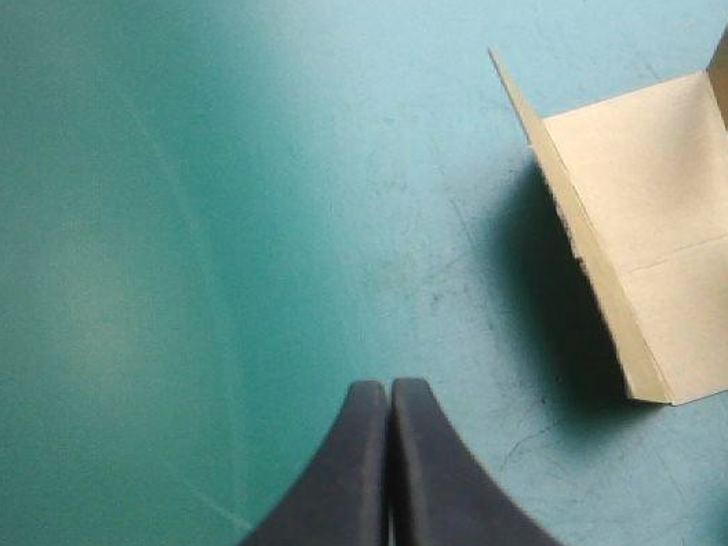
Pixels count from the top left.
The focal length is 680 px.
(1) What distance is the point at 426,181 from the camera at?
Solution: Around 40.2 centimetres.
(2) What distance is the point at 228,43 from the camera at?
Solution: Around 45.9 centimetres.
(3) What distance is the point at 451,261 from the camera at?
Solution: Around 38.0 centimetres.
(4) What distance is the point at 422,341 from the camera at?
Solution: Around 36.3 centimetres.
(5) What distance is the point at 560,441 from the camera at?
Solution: Around 33.6 centimetres.
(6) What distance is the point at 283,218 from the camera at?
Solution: Around 40.0 centimetres.
